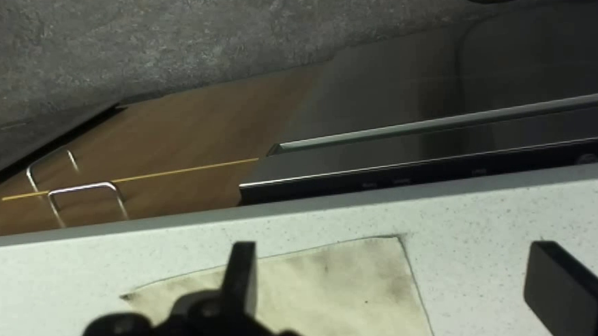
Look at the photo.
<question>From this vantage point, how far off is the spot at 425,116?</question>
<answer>56.5 cm</answer>
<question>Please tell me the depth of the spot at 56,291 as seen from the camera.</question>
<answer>54.9 cm</answer>
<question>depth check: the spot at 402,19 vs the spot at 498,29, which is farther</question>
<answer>the spot at 402,19</answer>
